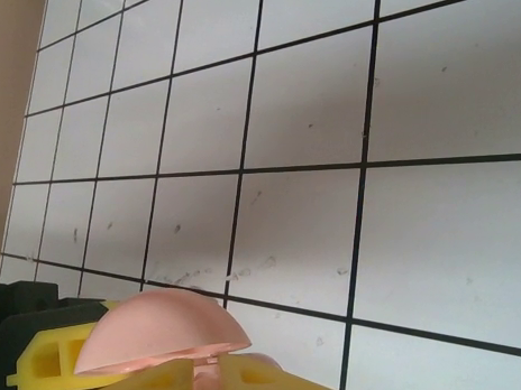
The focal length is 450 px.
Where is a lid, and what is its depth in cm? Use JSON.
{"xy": [160, 325], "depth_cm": 10.2}
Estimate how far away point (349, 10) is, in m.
0.313
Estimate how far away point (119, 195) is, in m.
0.458
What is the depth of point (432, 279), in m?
0.249
